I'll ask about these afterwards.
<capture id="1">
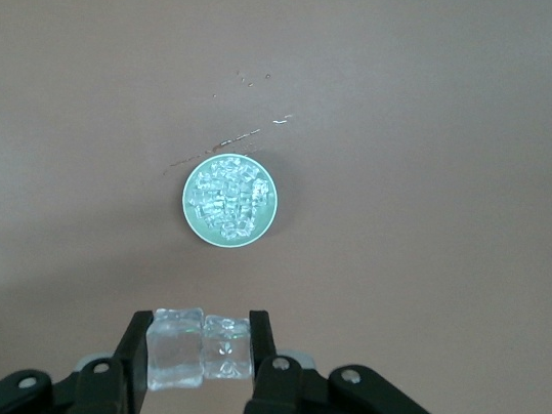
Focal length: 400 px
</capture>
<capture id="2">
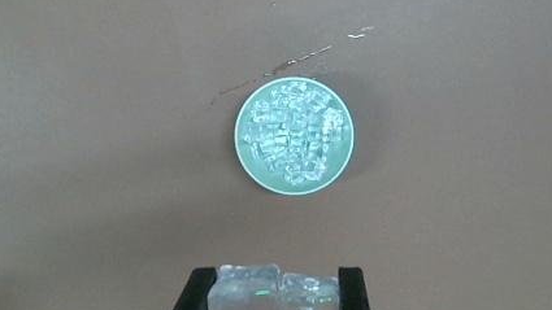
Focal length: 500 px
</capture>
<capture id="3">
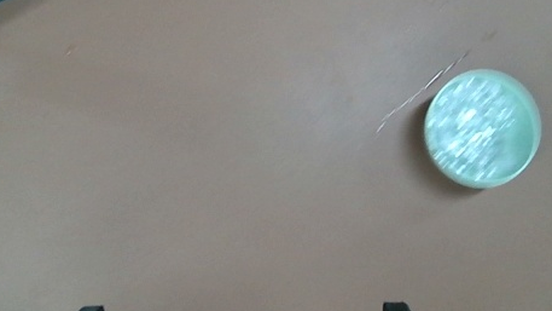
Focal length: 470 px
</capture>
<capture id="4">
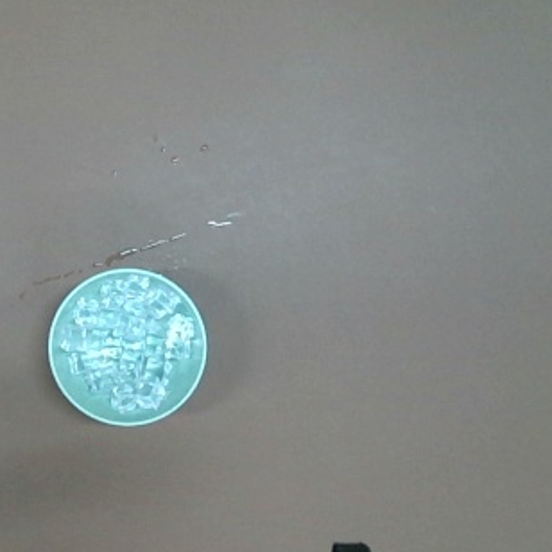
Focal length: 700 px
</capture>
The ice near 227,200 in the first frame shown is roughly 4 inches across.
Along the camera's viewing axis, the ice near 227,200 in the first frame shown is 23 inches out.
